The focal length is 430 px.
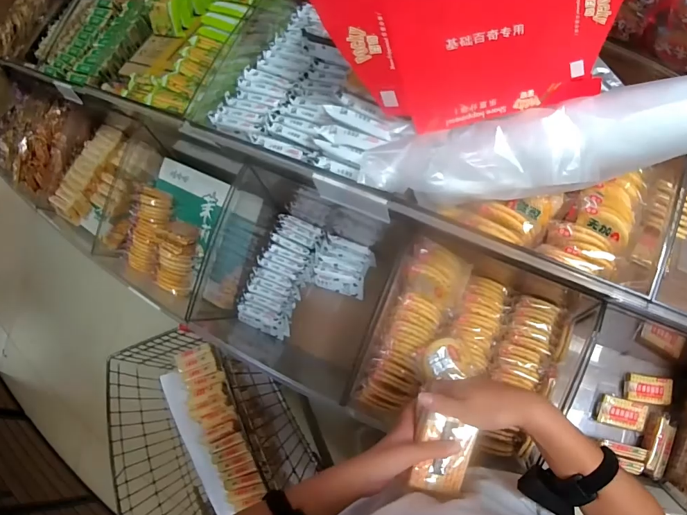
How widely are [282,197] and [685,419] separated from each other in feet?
3.015

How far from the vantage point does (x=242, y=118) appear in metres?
0.534

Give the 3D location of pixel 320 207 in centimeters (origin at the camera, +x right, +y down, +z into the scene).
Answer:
(-4.8, -10.0, 85.4)

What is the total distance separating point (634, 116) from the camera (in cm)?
32.9

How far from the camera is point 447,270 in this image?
598 millimetres

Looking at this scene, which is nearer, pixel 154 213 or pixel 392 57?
pixel 392 57

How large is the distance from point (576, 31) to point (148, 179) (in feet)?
2.957

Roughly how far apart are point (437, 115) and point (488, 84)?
6.3 centimetres

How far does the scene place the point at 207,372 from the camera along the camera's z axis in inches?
35.66

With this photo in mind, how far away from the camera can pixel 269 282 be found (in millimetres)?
819

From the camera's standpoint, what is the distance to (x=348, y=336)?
0.764 metres

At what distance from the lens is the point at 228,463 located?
2.750 ft

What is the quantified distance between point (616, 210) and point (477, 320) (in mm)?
284

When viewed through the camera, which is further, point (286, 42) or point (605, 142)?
point (286, 42)

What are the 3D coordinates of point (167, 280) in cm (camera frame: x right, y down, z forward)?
(-35.4, 4.6, 79.6)

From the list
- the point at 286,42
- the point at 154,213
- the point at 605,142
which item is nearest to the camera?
the point at 605,142

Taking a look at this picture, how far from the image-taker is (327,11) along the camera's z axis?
0.343 meters

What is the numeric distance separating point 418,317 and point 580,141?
0.374 meters

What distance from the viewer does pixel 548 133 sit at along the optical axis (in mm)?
377

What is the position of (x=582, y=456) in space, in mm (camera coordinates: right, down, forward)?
(210, 190, 319)

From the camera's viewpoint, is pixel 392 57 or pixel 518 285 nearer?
pixel 392 57

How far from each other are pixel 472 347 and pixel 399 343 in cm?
11.2

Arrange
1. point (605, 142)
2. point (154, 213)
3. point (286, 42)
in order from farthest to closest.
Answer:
point (154, 213) → point (286, 42) → point (605, 142)
